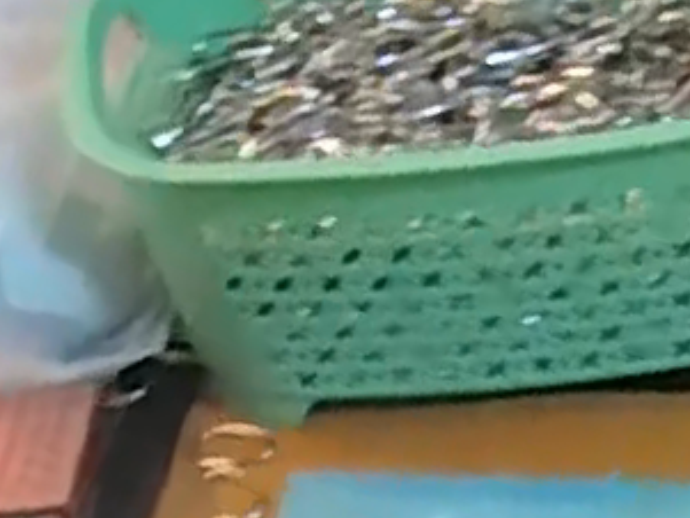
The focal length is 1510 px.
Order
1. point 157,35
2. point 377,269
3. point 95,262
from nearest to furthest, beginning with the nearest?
point 377,269, point 95,262, point 157,35

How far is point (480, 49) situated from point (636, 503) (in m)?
0.188

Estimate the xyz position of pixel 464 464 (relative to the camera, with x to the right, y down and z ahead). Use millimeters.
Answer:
(40, 68, 500)

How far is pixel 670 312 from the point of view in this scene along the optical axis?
0.483m

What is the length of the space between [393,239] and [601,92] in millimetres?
131

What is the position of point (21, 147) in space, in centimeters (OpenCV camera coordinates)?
(-10.7, -3.7, 51.1)

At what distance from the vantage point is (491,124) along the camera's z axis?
53.7 cm

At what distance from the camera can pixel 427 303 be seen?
0.478 m

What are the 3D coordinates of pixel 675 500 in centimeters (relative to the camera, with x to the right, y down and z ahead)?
(10.4, 7.6, 47.5)

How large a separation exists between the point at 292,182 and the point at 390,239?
0.038 m

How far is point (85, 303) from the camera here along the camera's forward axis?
1.732ft

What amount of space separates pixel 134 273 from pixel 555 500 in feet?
0.549

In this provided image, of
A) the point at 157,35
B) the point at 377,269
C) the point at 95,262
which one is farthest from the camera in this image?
the point at 157,35

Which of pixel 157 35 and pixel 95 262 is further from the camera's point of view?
pixel 157 35

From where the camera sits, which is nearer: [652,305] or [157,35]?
[652,305]

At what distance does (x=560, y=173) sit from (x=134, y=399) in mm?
193

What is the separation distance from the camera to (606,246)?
46.2cm

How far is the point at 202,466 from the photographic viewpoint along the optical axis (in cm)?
51.7

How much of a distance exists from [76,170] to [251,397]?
9.9 centimetres

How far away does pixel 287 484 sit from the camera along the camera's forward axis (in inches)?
19.87

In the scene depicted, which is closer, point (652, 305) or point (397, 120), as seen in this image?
point (652, 305)

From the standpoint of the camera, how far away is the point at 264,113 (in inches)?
21.53

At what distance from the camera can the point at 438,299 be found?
476 millimetres
